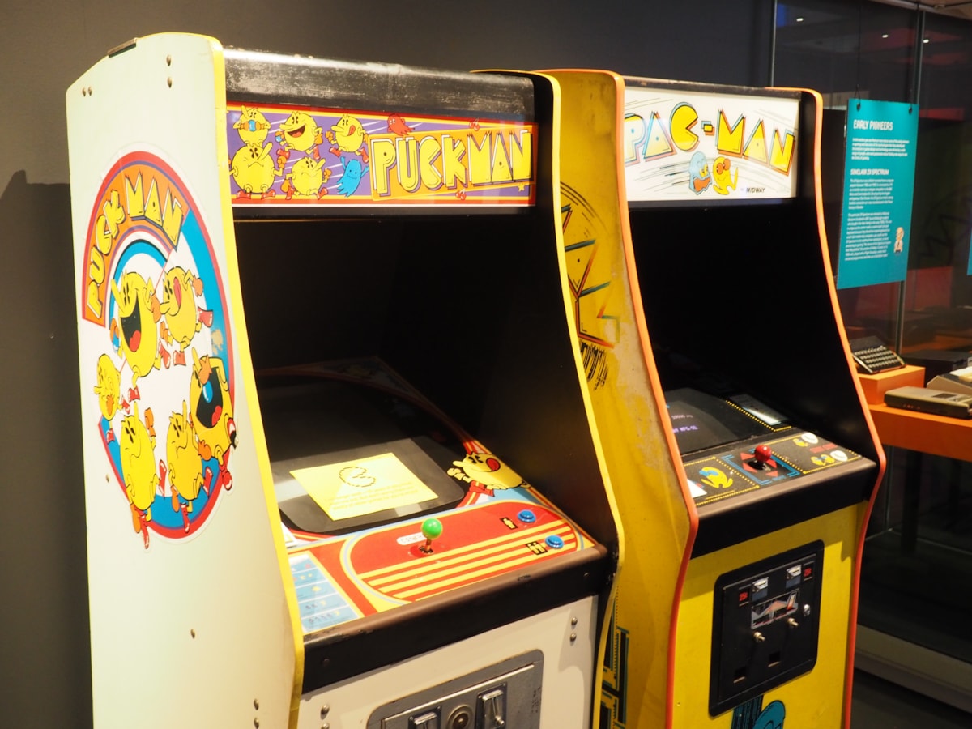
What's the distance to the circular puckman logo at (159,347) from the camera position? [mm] Approximately 2101 millimeters.
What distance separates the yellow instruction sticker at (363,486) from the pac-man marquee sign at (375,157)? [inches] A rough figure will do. Approximately 22 inches.
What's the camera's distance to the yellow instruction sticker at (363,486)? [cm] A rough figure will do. Approximately 229 centimeters.
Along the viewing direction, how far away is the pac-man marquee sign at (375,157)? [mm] Approximately 2095 millimeters.
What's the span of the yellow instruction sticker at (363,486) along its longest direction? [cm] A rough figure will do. Approximately 23 centimeters.
